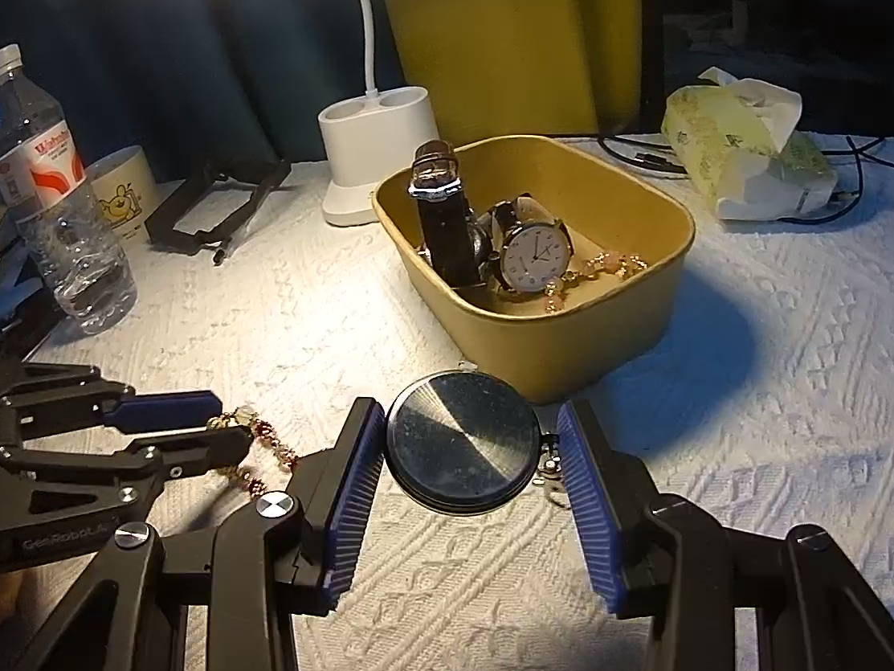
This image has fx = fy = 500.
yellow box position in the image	<556, 351>
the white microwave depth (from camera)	Not visible
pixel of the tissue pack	<749, 158>
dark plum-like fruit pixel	Not visible
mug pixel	<122, 194>
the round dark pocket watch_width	3.7 cm
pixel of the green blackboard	Not found
